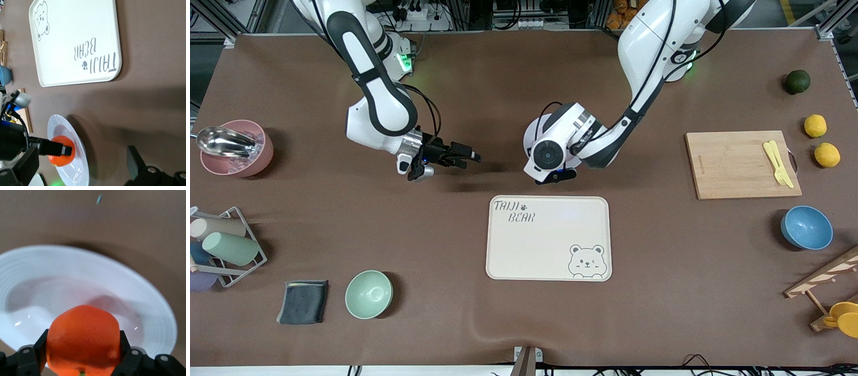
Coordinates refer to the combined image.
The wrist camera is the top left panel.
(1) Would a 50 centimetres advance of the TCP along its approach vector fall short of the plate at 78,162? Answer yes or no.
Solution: no
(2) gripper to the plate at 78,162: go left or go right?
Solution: The answer is left.
